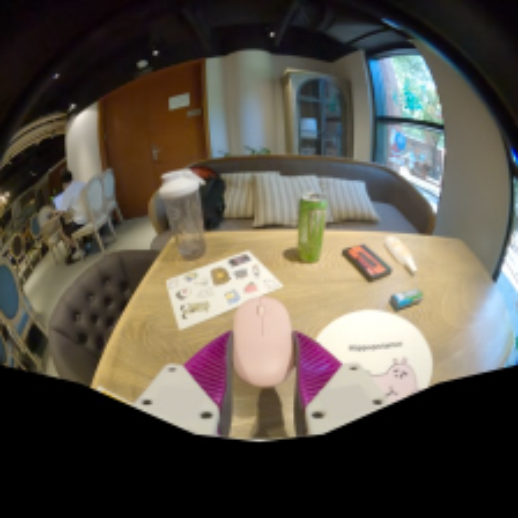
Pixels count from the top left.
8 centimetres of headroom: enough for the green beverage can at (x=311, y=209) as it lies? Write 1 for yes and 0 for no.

0

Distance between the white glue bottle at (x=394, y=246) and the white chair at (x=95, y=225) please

278.9 centimetres.

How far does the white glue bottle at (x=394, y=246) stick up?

1.7 centimetres.

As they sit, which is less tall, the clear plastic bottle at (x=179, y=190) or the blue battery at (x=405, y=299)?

The blue battery.

